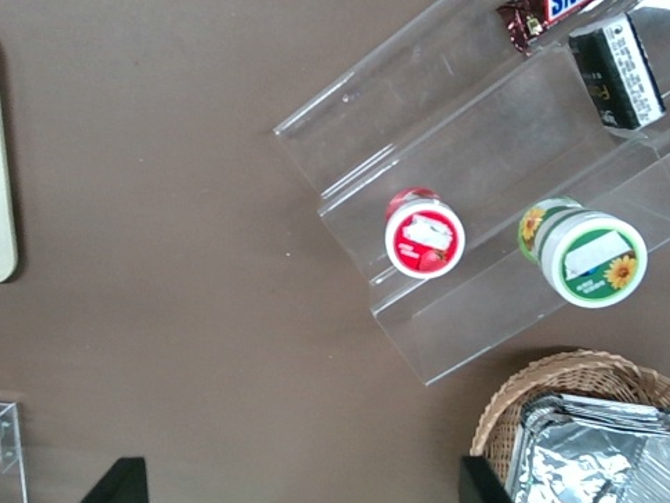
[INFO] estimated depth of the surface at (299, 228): 0.548 meters.
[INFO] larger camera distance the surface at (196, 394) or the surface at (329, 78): The surface at (196, 394).
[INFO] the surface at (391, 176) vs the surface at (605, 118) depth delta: 0.132 meters.
